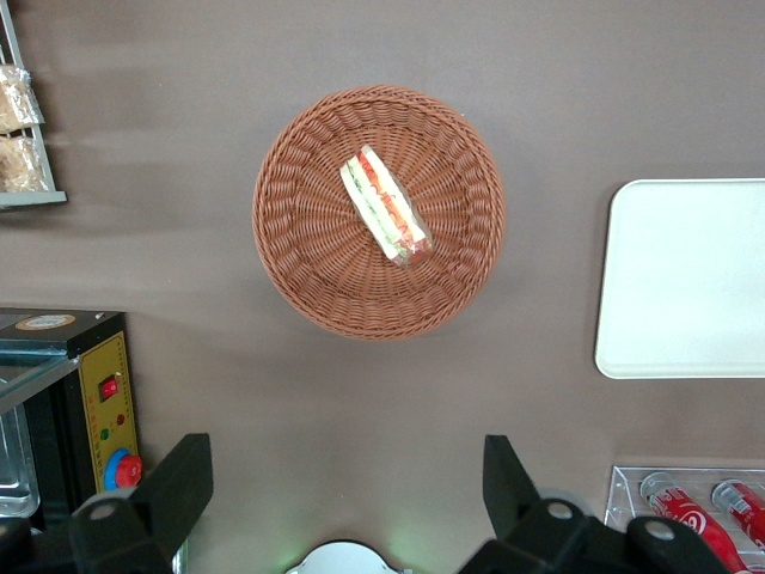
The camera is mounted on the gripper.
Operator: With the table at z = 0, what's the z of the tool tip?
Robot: Approx. 17.7 inches.
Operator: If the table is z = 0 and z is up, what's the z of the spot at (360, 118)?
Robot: Approx. 1.1 inches.
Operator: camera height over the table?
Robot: Approx. 23.5 inches.
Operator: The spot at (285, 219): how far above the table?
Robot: Approx. 0.8 inches.
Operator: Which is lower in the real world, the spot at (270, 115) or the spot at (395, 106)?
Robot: The spot at (270, 115).
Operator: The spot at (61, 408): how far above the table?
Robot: Approx. 5.2 inches.
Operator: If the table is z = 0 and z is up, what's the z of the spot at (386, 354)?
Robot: Approx. 0.0 inches.
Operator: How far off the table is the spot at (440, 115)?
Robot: Approx. 2.4 inches.
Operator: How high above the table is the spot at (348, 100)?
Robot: Approx. 2.3 inches.
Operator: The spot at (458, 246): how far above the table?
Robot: Approx. 0.7 inches.
